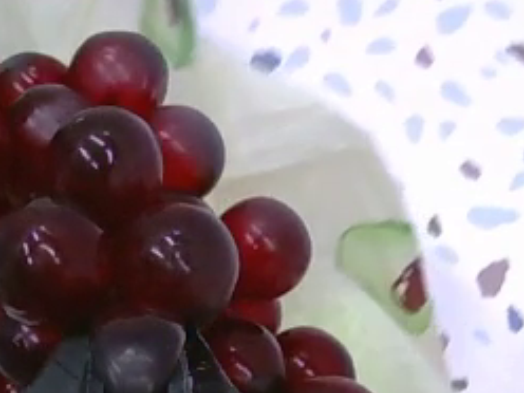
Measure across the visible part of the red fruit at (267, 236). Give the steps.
Physical size ≈ 2.0 cm
Endpoints: (260, 198), (279, 295)
Apparent size = √((279 − 260)² + (295 − 198)²) = 99 px
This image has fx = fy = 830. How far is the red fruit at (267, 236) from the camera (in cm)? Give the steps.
Depth = focal length × physical size / apparent size = 830 × 2.0 / 99 = 16.8 cm
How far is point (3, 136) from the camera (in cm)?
15.6
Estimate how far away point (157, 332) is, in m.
0.12
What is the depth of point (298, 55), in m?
0.43
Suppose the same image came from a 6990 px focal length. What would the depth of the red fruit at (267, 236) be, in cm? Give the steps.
Depth = focal length × physical size / apparent size = 6990 × 2.0 / 99 = 141.2 cm
